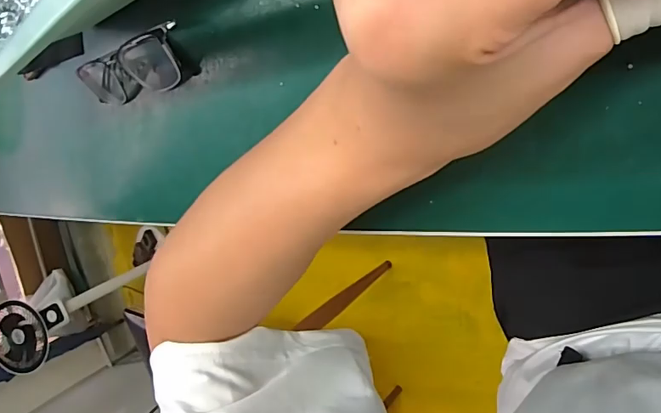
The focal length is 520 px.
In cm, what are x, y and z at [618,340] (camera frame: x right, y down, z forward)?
(24.8, 12.4, 40.2)

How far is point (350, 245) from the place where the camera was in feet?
4.528

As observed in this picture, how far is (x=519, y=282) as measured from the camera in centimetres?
47.9

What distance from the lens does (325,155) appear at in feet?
0.618

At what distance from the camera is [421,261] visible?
126.4 cm

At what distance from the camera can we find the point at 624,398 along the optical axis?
284mm

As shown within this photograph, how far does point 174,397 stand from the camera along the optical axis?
292 mm

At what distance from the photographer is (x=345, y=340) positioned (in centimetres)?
34.3

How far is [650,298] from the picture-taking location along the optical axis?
395 mm

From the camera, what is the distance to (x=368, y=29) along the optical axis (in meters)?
0.098
